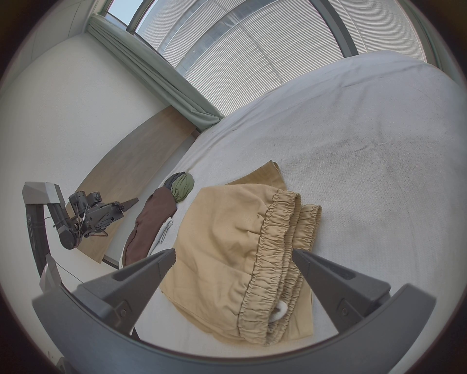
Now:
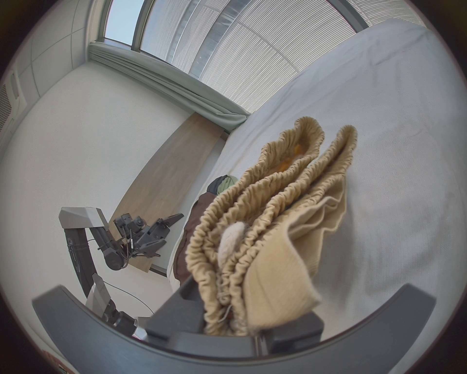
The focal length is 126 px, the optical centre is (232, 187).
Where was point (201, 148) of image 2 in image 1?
[169, 142]
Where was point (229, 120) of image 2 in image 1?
[202, 119]
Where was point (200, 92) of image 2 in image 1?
[180, 86]
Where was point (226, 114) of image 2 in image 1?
[200, 113]
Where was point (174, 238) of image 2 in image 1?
[127, 227]
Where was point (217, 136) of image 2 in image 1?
[188, 133]
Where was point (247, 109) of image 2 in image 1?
[224, 112]
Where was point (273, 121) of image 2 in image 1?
[237, 127]
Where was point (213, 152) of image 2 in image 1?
[181, 148]
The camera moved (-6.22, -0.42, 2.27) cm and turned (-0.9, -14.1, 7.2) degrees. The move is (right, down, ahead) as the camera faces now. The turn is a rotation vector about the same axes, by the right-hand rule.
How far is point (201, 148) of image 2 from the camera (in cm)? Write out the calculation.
Same point in image 1: (169, 142)
Lens distortion: too large to triangulate
Depth by eye ≈ 114.6 cm
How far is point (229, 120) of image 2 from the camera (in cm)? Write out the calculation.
Same point in image 1: (202, 119)
Lens distortion: too large to triangulate
Depth by eye ≈ 116.0 cm
